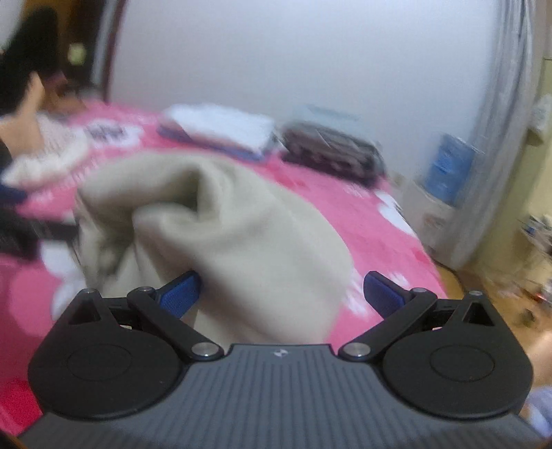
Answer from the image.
[INFO] depth at the spot at column 393, row 326: 0.07 m.
[INFO] the spot at column 290, row 298 distance from viewpoint: 0.16 m.
[INFO] estimated depth of the spot at column 257, row 253: 0.16 m.
[INFO] the spot at column 147, row 355 camera depth: 0.05 m.
